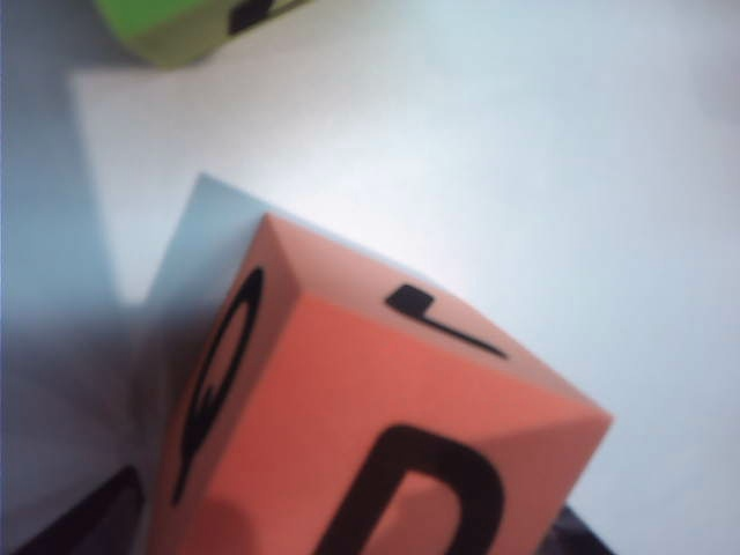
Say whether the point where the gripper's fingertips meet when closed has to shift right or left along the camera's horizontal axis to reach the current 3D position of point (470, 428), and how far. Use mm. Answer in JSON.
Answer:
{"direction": "right", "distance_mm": 21}

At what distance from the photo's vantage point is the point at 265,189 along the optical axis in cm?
10.2

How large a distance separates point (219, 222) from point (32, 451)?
0.058 metres

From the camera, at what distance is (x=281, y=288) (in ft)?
0.213

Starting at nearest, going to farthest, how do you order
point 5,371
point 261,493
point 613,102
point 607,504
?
point 261,493 < point 5,371 < point 613,102 < point 607,504

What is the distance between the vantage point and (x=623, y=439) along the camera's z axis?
152mm

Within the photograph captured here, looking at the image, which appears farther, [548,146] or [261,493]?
[548,146]

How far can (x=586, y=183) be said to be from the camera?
12.3 cm

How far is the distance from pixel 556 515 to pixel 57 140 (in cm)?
9.9

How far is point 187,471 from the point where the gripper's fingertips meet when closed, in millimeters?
30

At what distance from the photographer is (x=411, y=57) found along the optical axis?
102 millimetres

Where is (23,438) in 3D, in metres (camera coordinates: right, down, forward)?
(-0.069, 0.031, 0.102)

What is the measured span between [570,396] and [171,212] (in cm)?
7.5

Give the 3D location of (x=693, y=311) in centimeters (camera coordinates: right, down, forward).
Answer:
(8.6, 0.9, 14.5)

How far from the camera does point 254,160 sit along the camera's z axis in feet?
0.327

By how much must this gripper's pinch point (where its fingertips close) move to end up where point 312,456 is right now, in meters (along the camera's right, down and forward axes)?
(0.001, -0.017, -0.033)

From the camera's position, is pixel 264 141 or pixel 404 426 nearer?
pixel 404 426

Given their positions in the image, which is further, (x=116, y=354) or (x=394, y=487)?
(x=116, y=354)

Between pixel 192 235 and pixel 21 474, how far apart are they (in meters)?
0.059

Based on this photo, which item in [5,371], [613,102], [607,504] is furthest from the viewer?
[607,504]

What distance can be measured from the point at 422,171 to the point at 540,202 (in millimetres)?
30

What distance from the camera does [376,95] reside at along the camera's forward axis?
103 millimetres

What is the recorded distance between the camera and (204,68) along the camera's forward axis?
93 millimetres

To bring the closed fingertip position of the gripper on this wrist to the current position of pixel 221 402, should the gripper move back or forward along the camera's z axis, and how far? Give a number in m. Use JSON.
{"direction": "back", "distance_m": 0.024}

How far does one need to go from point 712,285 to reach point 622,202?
0.042 meters

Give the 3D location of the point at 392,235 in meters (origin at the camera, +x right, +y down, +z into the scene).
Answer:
(0.003, -0.009, 0.112)

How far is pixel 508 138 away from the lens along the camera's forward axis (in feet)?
0.372
